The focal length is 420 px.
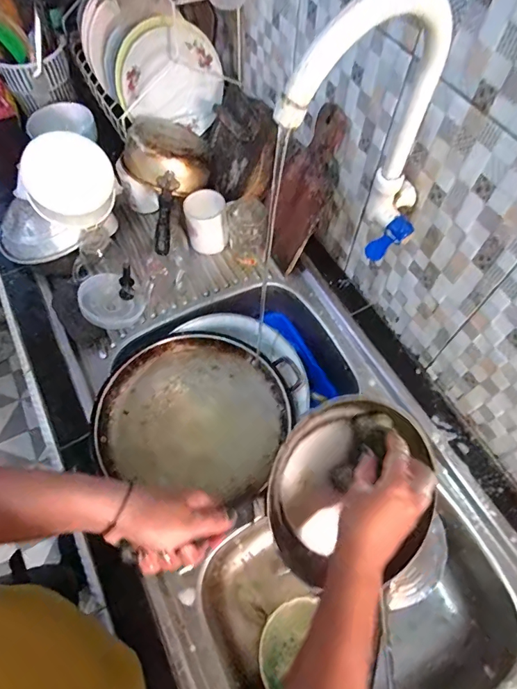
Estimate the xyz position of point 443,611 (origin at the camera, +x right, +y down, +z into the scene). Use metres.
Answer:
(0.308, 0.444, 0.690)

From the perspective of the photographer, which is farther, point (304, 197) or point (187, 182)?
point (187, 182)

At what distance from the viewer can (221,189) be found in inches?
35.03

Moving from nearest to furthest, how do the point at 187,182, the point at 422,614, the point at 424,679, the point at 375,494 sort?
the point at 375,494 < the point at 424,679 < the point at 422,614 < the point at 187,182

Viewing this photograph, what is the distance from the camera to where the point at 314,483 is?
1.742 feet

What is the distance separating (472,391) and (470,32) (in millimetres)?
464

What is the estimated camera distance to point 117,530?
14.53 inches

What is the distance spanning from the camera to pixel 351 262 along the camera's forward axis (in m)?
0.80

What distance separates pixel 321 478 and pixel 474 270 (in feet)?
1.09

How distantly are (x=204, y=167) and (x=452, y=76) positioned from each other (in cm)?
49.2

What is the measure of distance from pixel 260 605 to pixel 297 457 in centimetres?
34.9

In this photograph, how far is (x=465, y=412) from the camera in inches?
26.84

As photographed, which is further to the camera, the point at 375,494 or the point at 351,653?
the point at 375,494

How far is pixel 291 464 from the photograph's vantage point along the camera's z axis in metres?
0.52

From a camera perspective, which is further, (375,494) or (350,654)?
(375,494)

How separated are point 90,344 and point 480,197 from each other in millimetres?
663

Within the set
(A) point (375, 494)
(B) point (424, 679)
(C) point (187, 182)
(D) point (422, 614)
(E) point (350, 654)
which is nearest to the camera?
(E) point (350, 654)

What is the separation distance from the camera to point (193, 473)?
67.2cm

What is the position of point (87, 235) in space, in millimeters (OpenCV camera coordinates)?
(-334, -213, 812)

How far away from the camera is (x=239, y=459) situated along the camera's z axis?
67.2 centimetres

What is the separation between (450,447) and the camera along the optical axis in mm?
670

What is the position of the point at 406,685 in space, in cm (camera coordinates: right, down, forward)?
(22.2, 51.1, 62.1)

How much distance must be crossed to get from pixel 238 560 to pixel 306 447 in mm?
324
